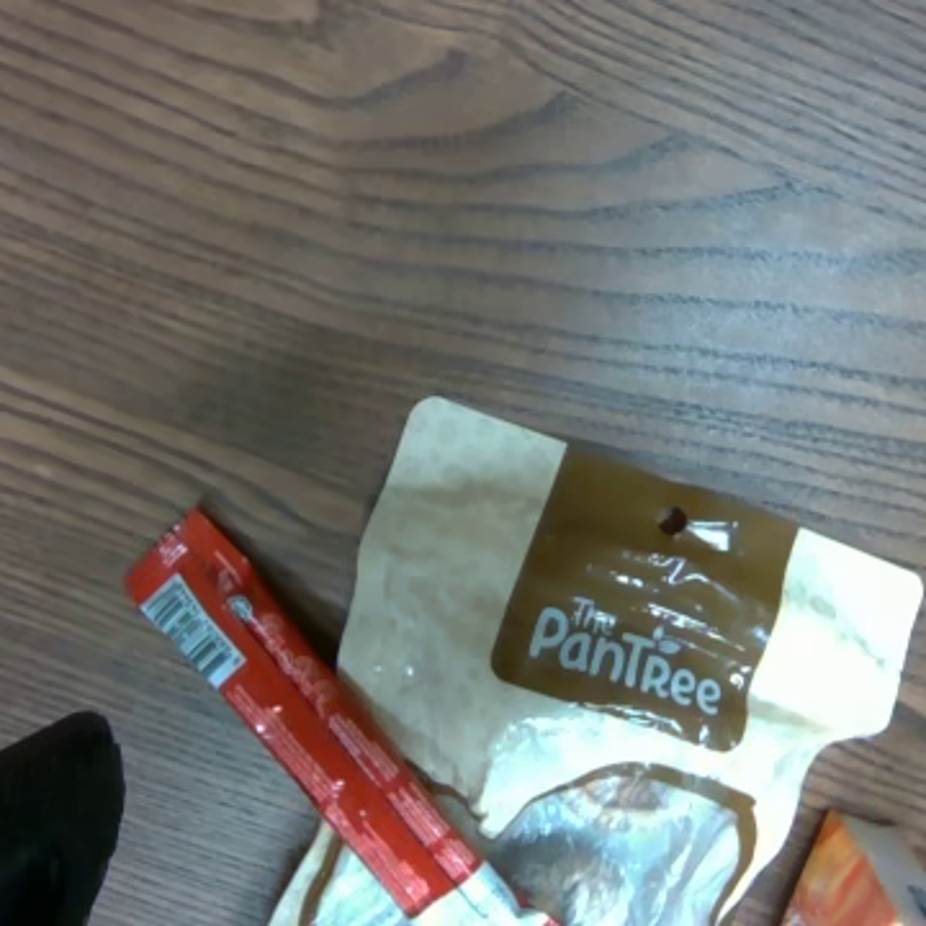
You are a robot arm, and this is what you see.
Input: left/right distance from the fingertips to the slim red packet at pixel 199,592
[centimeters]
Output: left: 9.7
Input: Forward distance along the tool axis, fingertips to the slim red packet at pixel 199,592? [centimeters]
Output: 12.2
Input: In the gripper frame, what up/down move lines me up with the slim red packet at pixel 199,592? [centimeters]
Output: down: 6.2
